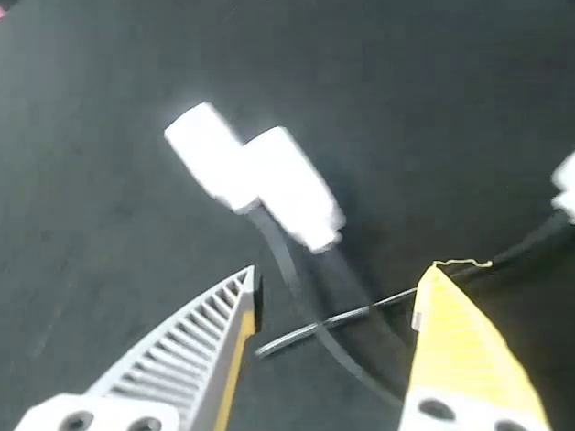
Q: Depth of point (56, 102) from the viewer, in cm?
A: Approximately 29.7 cm
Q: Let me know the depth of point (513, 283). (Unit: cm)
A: Approximately 16.5 cm
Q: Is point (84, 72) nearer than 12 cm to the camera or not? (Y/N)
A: N
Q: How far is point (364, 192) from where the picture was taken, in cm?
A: Approximately 19.7 cm
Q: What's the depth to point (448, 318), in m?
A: Approximately 0.103 m
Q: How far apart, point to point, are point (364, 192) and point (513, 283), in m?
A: Approximately 0.071 m
